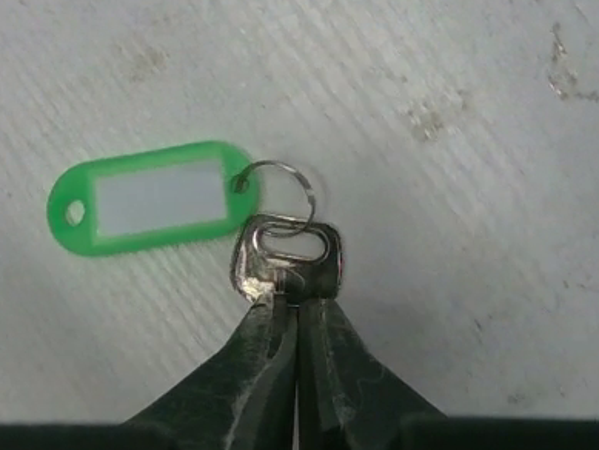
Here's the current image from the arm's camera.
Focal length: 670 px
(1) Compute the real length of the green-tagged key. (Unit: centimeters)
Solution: 4.3 cm
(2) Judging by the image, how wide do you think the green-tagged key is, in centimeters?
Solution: 2.1 cm
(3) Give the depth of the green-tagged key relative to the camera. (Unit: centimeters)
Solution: 15.2 cm
